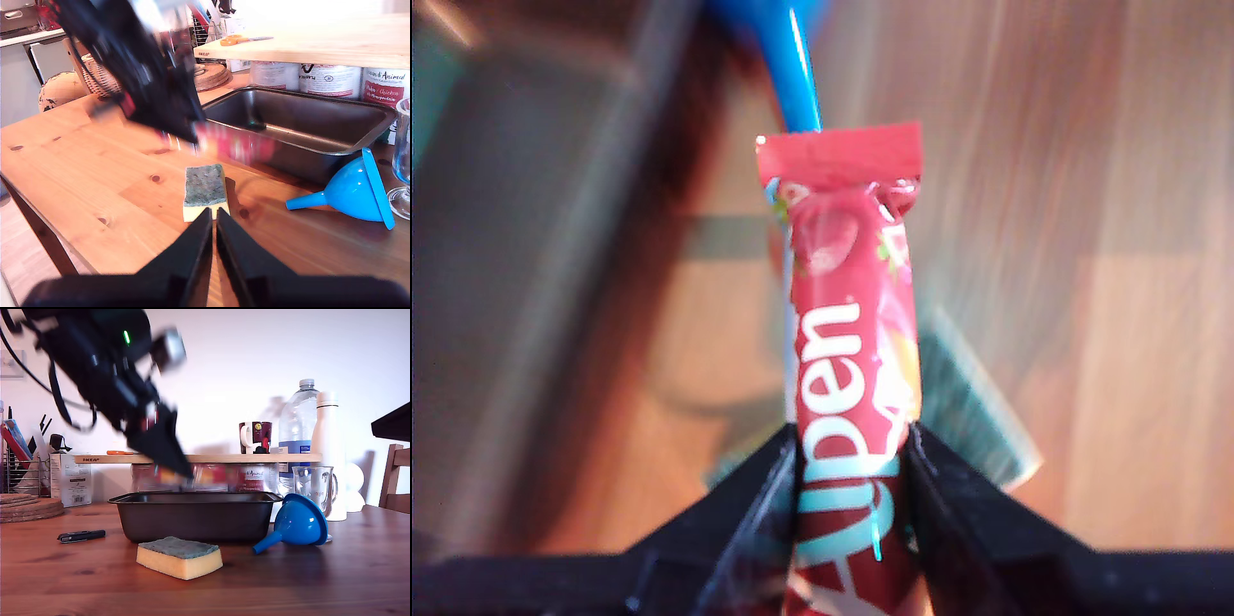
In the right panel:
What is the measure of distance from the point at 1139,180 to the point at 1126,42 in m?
0.071

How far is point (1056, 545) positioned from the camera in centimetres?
7.9

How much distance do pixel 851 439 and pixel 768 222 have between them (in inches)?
6.32

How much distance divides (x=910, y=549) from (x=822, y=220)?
0.240ft

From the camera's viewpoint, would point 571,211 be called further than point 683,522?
Yes

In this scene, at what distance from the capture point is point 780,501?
106 mm

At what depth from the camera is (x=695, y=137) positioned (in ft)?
0.896

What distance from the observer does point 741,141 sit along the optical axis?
0.887 feet

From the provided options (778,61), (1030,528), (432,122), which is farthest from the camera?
(432,122)

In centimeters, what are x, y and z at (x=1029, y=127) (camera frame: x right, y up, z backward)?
(8.5, 8.6, -26.0)

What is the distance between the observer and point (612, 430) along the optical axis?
0.237 metres

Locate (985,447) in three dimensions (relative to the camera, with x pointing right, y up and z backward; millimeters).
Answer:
(57, -49, -224)

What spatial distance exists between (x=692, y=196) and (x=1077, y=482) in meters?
0.200

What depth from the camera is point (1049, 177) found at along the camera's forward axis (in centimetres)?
25.3

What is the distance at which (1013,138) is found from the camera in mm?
260

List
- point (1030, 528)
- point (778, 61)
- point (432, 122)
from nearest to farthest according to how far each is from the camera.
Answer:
point (1030, 528) < point (778, 61) < point (432, 122)

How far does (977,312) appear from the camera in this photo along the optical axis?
0.239 metres

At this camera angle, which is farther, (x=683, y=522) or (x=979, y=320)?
(x=979, y=320)

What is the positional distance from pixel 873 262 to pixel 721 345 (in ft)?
0.425

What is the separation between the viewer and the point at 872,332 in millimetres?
124

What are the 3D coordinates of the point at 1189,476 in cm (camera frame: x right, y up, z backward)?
(13.0, -5.8, -21.6)

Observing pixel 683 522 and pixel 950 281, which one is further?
pixel 950 281

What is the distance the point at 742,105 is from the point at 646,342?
12.0 centimetres
